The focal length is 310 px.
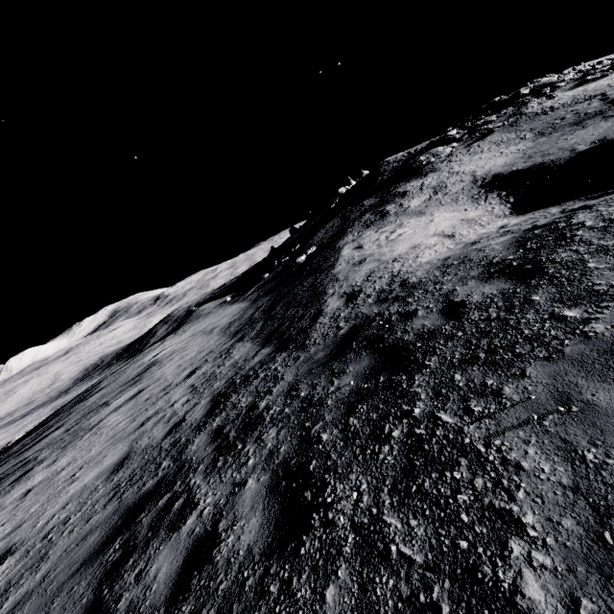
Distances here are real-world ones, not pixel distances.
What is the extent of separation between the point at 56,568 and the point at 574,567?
549 centimetres

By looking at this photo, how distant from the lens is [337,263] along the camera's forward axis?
12453 millimetres

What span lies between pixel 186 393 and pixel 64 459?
3590 millimetres

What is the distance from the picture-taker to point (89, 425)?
10.2 metres

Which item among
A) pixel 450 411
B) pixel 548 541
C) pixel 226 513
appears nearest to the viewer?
pixel 548 541

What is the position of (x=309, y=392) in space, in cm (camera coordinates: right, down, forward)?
(4, 127, 454)

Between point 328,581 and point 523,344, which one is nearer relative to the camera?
point 328,581

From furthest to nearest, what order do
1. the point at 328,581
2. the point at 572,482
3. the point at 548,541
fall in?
the point at 328,581 > the point at 572,482 > the point at 548,541

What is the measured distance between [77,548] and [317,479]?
3.75 metres

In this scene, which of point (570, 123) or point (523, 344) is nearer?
point (523, 344)

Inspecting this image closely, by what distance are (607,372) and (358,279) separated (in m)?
7.01

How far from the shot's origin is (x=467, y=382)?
286 centimetres

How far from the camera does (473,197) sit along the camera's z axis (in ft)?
45.2

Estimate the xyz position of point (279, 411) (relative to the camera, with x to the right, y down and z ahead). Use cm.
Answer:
(-41, 154, 455)

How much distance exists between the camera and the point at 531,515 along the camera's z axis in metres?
1.65

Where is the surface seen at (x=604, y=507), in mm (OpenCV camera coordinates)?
(1469, 991, 1514)

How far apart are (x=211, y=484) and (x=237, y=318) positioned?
1272 cm

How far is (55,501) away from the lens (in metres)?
5.98

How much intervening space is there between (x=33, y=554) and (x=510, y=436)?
21.9ft

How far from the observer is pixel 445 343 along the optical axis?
367cm

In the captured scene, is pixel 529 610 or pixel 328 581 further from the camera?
pixel 328 581

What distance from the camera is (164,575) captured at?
2797 mm

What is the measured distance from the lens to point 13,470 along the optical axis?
9.20 meters
